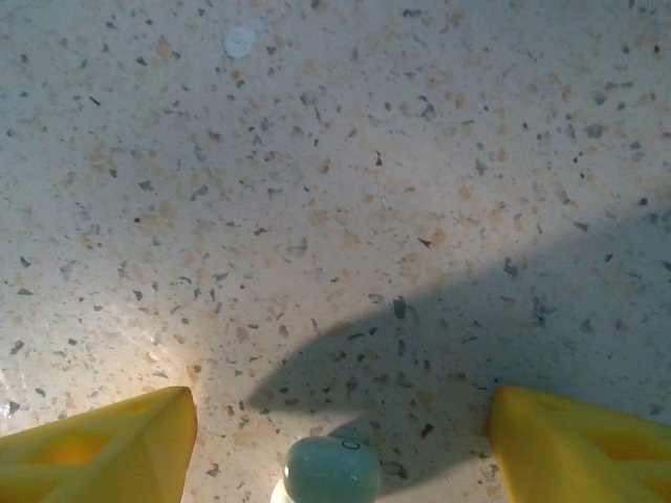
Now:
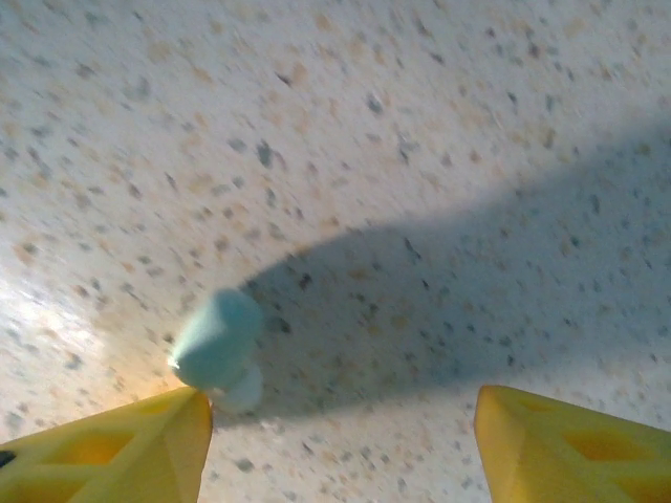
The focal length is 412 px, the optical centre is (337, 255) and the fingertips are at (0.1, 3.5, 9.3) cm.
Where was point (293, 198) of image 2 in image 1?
[422, 350]
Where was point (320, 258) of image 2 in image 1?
[443, 409]
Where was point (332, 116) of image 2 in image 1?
[468, 277]
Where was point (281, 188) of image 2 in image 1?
[412, 339]
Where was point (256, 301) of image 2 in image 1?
[377, 442]
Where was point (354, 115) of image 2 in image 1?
[490, 277]
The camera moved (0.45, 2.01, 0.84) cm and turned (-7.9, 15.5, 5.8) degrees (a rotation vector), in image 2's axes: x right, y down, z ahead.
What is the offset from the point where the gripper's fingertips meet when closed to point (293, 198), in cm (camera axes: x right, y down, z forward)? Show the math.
Same point in image 1: (422, 350)
Lens distortion: small
Without the rotation = (422, 350) rotated by (7.9, -15.5, -5.8) degrees = (315, 287)
Disparity in y = 287 − 198 = 89 px
Pixels from centre = 287 − 255 = 32 px
Depth = (focal length × move down − pixels from centre × move ahead) ÷ disparity = (412 × 2.01 − 32 × 0.84) ÷ 89 = (828.12 − 26.88) ÷ 89 = 801.24 ÷ 89 = 9.0 cm
Right of the camera = (x − centre x) × depth ÷ focal length = (293 − 337) × 9.0 ÷ 412 = -1.0 cm
Down from the camera = (y − centre y) × depth ÷ focal length = (198 − 255) × 9.0 ÷ 412 = -1.2 cm
From the fingertips = (right, down, depth) − fingertips = (-1.0, -1.2, 9.0) − (0.1, 3.5, 9.3) = (-1.1, -4.7, -0.3) cm
If I closed now, would that point be between the fingertips? no
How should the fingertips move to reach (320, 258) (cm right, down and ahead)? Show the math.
Same point in image 1: (443, 409)
Lens distortion: small
Without the rotation = (443, 409) rotated by (7.9, -15.5, -5.8) degrees = (339, 338)
Disparity in y = 338 − 258 = 80 px
Pixels from centre = 338 − 255 = 83 px
Depth = (focal length × move down − pixels from centre × move ahead) ÷ disparity = (412 × 2.01 − 83 × 0.84) ÷ 80 = (828.12 − 69.72) ÷ 80 = 758.4 ÷ 80 = 9.5 cm
Right of the camera = (x − centre x) × depth ÷ focal length = (320 − 337) × 9.5 ÷ 412 = -0.4 cm
Down from the camera = (y − centre y) × depth ÷ focal length = (258 − 255) × 9.5 ÷ 412 = 0.1 cm
From the fingertips = (right, down, depth) − fingertips = (-0.4, 0.1, 9.5) − (0.1, 3.5, 9.3) = (-0.5, -3.4, 0.2) cm
If I closed now, would that point be between the fingertips? no
